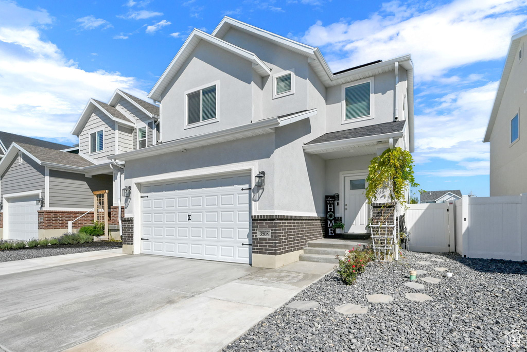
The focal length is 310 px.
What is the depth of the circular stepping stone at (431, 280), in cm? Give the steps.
Edge pixels: (421, 278), (439, 282)
Actual size ≈ 36.1 cm
Size in pixels = √((439 - 421)² + (282 - 278)²) = 18 px
Distance from the camera = focal length · actual size / size in pixels = 310 · 36.1 / 18 = 621.7 cm
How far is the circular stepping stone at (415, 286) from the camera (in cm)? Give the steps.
Edge pixels: (404, 283), (424, 288)
Actual size ≈ 36.9 cm
Size in pixels = √((424 - 404)² + (288 - 283)²) = 21 px
Distance from the camera = focal length · actual size / size in pixels = 310 · 36.9 / 21 = 544.7 cm
